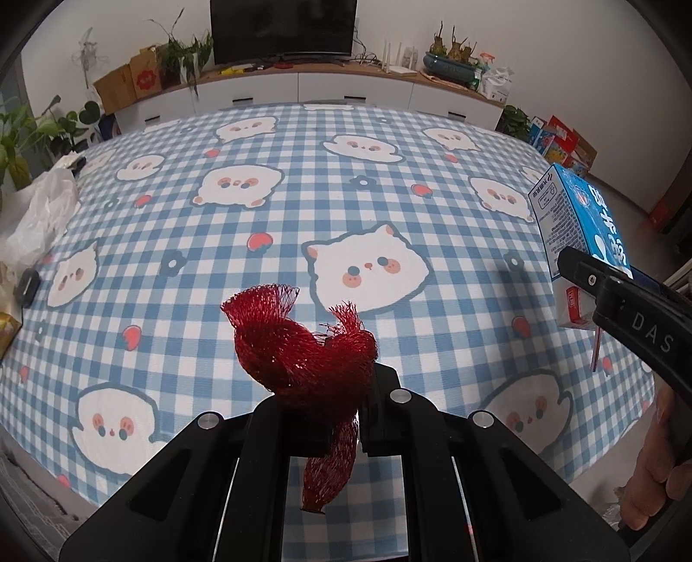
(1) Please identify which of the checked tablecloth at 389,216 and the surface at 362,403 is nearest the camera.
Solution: The surface at 362,403.
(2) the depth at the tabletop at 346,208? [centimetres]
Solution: 26.1 centimetres.
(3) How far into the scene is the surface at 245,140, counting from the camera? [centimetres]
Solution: 32.6 centimetres.
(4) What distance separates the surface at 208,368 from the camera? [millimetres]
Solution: 167 millimetres.
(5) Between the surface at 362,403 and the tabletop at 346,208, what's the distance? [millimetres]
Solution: 216 millimetres.
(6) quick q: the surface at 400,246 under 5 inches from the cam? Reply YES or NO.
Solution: NO.
